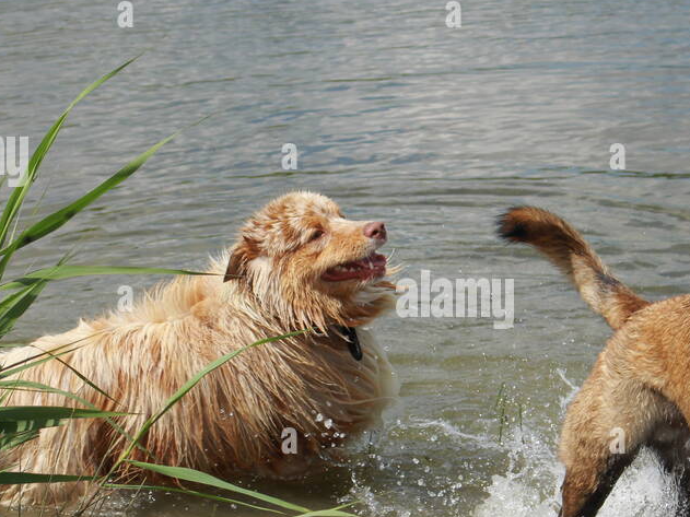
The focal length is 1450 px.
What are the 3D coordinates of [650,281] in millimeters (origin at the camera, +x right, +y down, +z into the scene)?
(1969, 145, 9286)

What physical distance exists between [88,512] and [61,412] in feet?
12.0

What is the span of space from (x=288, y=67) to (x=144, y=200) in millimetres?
3854

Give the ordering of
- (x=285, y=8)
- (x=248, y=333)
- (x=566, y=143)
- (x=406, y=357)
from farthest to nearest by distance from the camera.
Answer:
(x=285, y=8) > (x=566, y=143) > (x=406, y=357) > (x=248, y=333)

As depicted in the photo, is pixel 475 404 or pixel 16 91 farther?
pixel 16 91

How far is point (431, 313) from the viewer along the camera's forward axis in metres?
9.61

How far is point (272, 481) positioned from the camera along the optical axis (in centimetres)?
760

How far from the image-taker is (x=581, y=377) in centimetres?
841

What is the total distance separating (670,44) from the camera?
15.2 meters

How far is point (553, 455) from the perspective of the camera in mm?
7572

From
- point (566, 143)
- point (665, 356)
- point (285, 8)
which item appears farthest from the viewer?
point (285, 8)

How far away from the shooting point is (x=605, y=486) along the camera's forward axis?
6214mm

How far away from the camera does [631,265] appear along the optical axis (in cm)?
966

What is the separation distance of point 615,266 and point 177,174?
14.1ft

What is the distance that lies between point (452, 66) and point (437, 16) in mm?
1823

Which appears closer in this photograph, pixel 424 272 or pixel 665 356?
pixel 665 356

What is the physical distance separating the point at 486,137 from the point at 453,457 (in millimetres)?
5572

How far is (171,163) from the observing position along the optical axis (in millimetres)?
12797

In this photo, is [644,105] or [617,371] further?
[644,105]

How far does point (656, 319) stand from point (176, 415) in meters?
2.56

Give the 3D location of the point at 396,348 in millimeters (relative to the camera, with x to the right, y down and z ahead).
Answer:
(321, 560, 9070)

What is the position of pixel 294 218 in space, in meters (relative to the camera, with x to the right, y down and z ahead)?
(-0.24, -0.19, 7.11)

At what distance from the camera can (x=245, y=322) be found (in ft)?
23.8
